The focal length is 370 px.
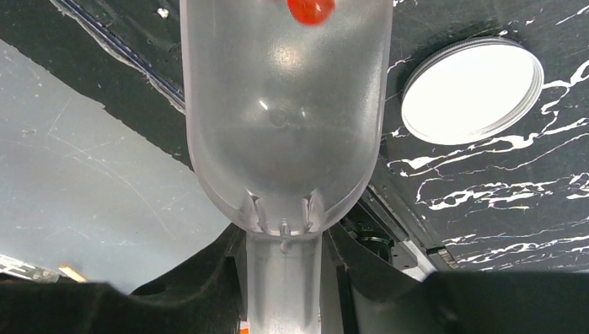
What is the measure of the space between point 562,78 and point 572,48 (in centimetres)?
2.4

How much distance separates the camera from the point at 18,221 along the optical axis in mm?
418

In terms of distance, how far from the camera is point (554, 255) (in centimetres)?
45.6

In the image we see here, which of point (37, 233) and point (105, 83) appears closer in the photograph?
point (105, 83)

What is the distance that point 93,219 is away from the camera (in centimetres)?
41.0

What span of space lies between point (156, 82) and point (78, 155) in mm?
126

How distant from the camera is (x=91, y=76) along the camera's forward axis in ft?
0.790

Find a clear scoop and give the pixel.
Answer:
(286,116)

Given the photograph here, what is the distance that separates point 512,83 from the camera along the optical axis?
0.765 feet

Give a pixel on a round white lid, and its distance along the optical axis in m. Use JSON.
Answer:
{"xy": [472, 91], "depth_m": 0.238}

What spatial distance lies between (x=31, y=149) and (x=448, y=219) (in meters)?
0.404

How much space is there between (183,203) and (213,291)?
31.9 centimetres

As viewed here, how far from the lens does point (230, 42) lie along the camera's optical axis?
116 mm

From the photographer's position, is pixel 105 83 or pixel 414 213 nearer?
pixel 105 83

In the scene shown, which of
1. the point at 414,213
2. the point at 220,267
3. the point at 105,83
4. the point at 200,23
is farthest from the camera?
the point at 414,213

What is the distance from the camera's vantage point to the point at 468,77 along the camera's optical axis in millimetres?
228

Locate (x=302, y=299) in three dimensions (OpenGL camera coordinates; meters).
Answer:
(0.003, -0.044, -0.119)

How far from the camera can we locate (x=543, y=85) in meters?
0.240

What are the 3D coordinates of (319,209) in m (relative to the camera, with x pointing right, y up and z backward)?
(0.008, -0.014, -0.119)
